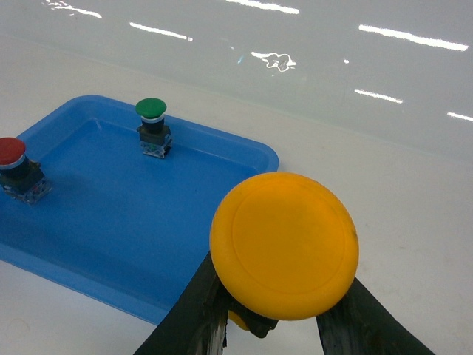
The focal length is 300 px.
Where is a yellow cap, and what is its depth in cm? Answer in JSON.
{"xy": [284, 240], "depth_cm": 7.2}
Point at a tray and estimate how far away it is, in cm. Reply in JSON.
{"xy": [117, 233], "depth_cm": 32.9}
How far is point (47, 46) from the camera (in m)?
0.616
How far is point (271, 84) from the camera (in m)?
0.529
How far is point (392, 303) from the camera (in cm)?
31.2
